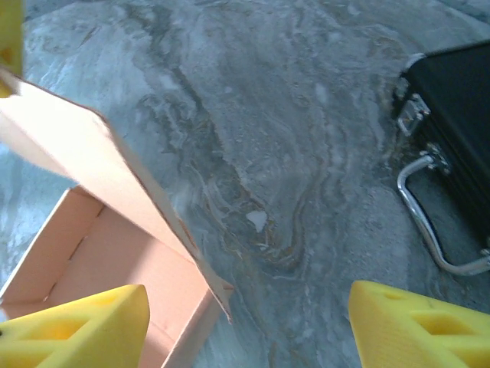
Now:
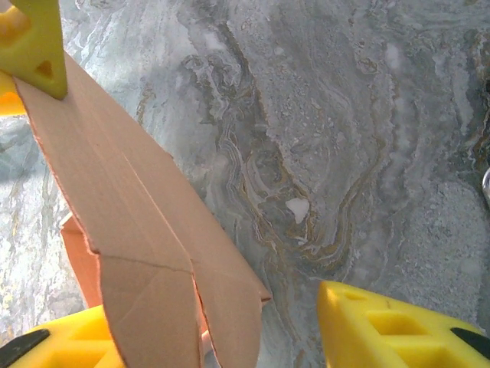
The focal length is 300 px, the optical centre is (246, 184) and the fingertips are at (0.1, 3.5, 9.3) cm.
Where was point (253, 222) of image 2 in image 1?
[219, 235]
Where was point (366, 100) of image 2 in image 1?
[304, 127]
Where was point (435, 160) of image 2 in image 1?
[362, 171]
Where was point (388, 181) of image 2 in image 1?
[329, 189]
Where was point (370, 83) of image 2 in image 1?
[306, 114]
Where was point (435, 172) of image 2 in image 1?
[363, 179]
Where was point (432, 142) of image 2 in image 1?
[358, 157]
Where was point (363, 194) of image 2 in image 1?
[310, 202]
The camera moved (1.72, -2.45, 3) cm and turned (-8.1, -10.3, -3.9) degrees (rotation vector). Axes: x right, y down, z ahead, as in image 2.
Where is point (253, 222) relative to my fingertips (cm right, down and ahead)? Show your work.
In image 1: (219, 235)
Lens distortion: small
Without the rotation = (219, 235) rotated by (8.1, 10.3, 3.9) degrees = (271, 192)
Parallax in y = 192 - 222 = -30 px
Pixels from centre = 192 - 184 = 8 px
Depth = (focal length · move down - pixels from centre · move ahead) / parallax = (300 · (-2.45) - 8 · 3) / (-30) = (-735 - 24) / (-30) = -759 / (-30) = 25.3 cm
Right of the camera = (x - centre x) · depth / focal length = (253 - 246) · 25.3 / 300 = 0.6 cm
Down from the camera = (y - centre y) · depth / focal length = (222 - 184) · 25.3 / 300 = 3.2 cm
Offset = (right, down, depth) - fingertips = (0.6, 3.2, 25.3) - (0.1, 3.5, 9.3) = (0.5, -0.3, 16.0) cm
Between the fingers? no
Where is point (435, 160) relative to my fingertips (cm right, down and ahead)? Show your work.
In image 1: (362, 171)
Lens distortion: small
Without the rotation = (362, 171) rotated by (8.1, 10.3, 3.9) degrees = (434, 135)
Parallax in y = 135 - 160 = -25 px
Pixels from centre = 135 - 184 = -49 px
Depth = (focal length · move down - pixels from centre · move ahead) / parallax = (300 · (-2.45) - (-49) · 3) / (-25) = (-735 - (-147)) / (-25) = -588 / (-25) = 23.5 cm
Right of the camera ≈ 15.0 cm
Down from the camera ≈ -1.9 cm
Offset = (right, down, depth) - fingertips = (15.0, -1.9, 23.5) - (0.1, 3.5, 9.3) = (14.9, -5.4, 14.2) cm
Between the fingers? no
